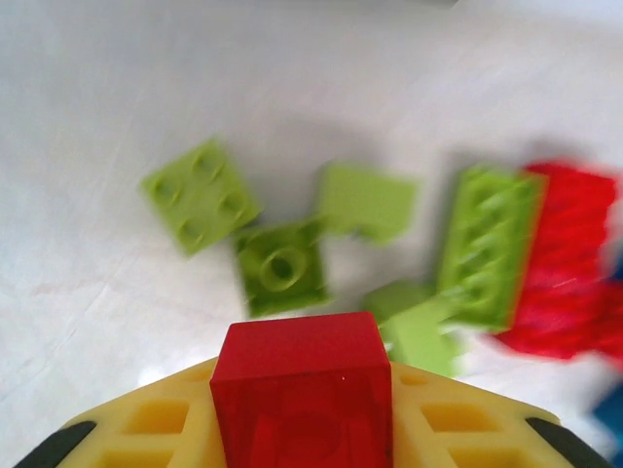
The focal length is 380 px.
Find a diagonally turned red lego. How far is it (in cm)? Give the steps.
Pixel: (561, 292)
Opposite edges: (542, 355), (574, 167)
Span in the image = sqrt((574 - 542)**2 + (355 - 167)**2) = 191 px
True span ~ 7.7 cm
Depth = focal length * true span / span in the image = 380 * 7.7 / 191 = 15.3 cm
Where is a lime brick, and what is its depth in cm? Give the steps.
Pixel: (200, 195)
Opposite edges: (178, 159), (224, 236)
Span in the image = sqrt((224 - 178)**2 + (236 - 159)**2) = 90 px
True span ~ 3.1 cm
Depth = focal length * true span / span in the image = 380 * 3.1 / 90 = 13.1 cm
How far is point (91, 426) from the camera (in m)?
0.061
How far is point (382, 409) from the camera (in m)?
0.069
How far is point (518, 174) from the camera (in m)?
0.153
